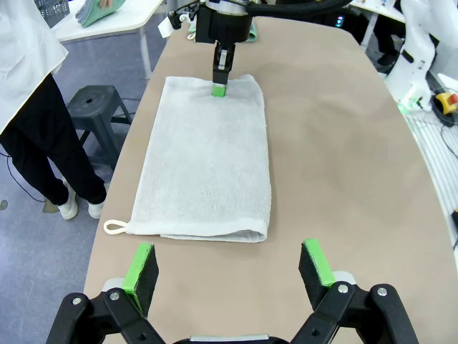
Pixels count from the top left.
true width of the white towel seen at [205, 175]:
20.0 cm
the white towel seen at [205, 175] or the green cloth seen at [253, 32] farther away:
the green cloth
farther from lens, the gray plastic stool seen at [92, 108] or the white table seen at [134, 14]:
the gray plastic stool
